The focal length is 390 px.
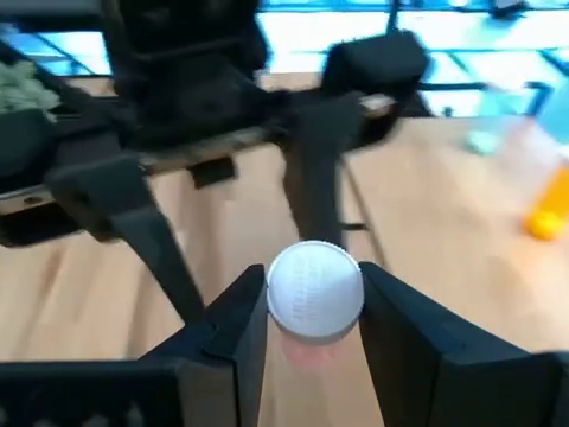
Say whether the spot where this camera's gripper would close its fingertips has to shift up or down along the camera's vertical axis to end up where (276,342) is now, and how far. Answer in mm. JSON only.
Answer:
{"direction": "down", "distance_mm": 99}

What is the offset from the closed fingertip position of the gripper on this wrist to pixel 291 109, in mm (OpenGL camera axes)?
(-6, 61, -48)

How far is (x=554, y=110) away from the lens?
239.3 cm

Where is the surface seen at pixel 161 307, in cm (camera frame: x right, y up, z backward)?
(-12.2, -9.4, -37.9)

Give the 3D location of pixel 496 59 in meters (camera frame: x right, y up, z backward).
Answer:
(1.597, 1.160, -2.910)

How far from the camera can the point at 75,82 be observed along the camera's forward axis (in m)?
0.684

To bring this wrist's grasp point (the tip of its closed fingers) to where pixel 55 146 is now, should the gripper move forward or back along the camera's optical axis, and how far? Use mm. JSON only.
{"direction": "forward", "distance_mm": 27}

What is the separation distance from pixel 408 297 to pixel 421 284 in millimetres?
162

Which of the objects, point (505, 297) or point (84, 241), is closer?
point (505, 297)

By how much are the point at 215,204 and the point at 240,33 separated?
330 millimetres

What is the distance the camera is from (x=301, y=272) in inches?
4.05

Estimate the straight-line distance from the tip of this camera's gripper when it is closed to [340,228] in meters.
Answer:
0.044

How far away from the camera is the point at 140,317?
1.212 ft

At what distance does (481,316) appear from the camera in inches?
8.61

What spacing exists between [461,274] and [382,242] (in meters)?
0.051

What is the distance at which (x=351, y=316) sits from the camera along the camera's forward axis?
9.7cm

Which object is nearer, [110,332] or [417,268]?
[417,268]

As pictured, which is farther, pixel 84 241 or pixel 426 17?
pixel 426 17

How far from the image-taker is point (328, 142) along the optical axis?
0.155 m

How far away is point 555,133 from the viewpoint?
7.235 feet

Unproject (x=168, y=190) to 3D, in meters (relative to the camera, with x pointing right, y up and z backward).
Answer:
(-0.152, 0.030, -0.502)

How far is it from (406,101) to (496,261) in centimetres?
13.8

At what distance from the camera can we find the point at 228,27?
16.7cm

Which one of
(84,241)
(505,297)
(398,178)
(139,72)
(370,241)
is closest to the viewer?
(139,72)

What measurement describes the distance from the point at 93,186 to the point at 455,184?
264 mm

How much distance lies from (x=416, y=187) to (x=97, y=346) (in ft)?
1.021

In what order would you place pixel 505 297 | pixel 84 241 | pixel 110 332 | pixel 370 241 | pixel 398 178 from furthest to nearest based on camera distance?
pixel 84 241
pixel 110 332
pixel 398 178
pixel 370 241
pixel 505 297
